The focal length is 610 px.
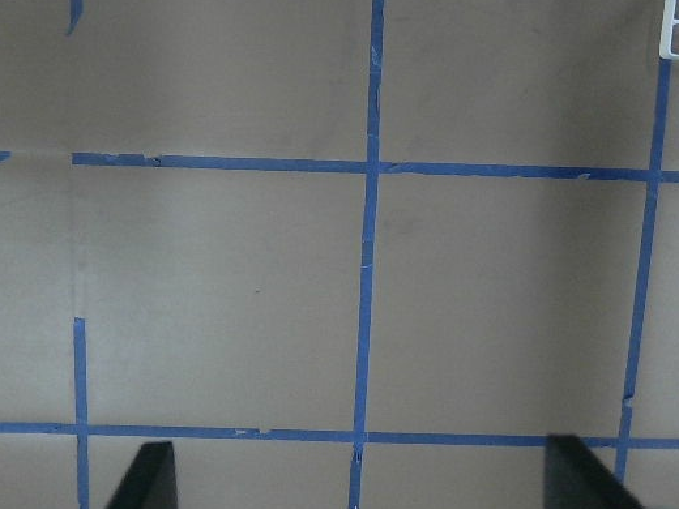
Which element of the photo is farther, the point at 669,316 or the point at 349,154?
the point at 669,316

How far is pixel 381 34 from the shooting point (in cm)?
48.9

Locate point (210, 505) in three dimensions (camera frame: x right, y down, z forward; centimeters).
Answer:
(-11.7, 22.8, 55.4)

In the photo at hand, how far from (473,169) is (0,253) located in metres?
0.41

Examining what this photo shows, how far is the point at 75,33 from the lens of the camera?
476 millimetres

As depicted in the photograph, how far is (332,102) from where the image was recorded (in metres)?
0.50

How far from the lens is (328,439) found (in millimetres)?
549

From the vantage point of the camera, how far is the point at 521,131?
0.51m

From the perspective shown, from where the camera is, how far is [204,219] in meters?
0.51

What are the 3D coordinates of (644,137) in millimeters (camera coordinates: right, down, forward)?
(254, -98, 516)

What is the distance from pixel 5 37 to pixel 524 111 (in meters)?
0.43

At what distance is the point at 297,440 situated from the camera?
54.7 centimetres

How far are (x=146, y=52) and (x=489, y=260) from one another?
1.095 feet

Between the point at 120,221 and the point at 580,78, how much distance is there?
40.0cm

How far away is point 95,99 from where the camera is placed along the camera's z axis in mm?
486

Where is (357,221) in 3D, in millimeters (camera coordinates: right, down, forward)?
(15, -28, 515)

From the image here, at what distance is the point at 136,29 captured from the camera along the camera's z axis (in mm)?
478

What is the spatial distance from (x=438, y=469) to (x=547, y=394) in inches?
4.65

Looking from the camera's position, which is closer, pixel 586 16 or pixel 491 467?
pixel 586 16

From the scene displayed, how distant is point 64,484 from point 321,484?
232 mm
